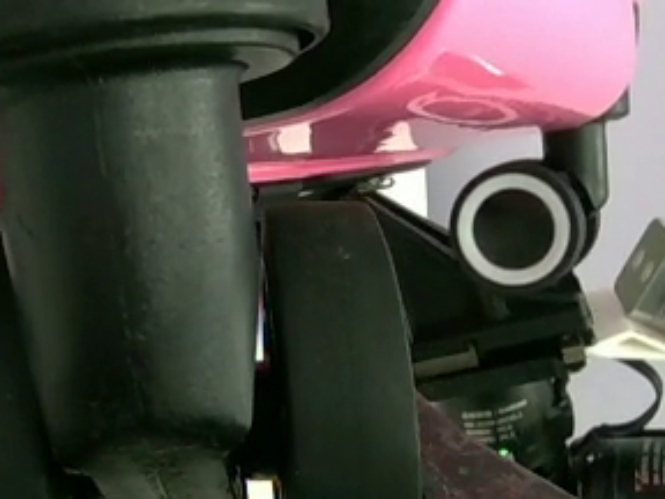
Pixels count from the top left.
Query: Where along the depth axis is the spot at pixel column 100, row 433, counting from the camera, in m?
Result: 0.079 metres
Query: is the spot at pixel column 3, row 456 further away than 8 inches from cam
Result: no
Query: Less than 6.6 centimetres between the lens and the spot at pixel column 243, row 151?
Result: no
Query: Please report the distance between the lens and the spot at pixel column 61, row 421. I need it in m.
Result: 0.080 metres
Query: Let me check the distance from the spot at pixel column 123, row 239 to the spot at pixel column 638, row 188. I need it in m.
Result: 0.774 metres
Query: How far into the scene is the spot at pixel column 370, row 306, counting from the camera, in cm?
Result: 9.9 centimetres
